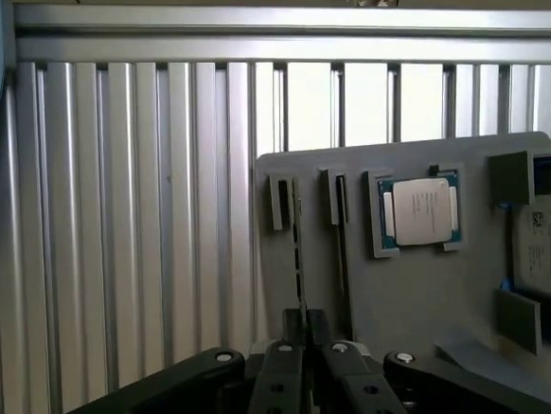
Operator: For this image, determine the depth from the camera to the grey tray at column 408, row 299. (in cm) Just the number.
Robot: 25.7
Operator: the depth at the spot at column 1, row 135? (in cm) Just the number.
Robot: 25.1
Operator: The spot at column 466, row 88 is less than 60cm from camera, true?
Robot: Yes
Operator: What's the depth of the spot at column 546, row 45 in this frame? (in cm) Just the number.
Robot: 26.9
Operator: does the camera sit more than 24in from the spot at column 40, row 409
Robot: No
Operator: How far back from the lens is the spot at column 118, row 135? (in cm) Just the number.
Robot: 25.6
